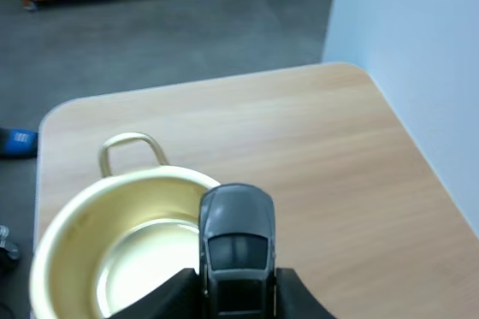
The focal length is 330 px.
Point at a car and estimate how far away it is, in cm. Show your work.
Position in the image: (237, 231)
Endpoints: (201, 282), (274, 283)
Size in pixels = sqrt((274 - 201)**2 + (283 - 282)**2) = 73 px
Physical size ~ 2.3 cm
Depth = focal length * physical size / size in pixels = 330 * 2.3 / 73 = 10.4 cm
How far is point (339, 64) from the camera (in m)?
0.507
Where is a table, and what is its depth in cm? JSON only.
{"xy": [341, 180], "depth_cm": 39.4}
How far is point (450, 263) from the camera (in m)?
0.348
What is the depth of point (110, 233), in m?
0.307
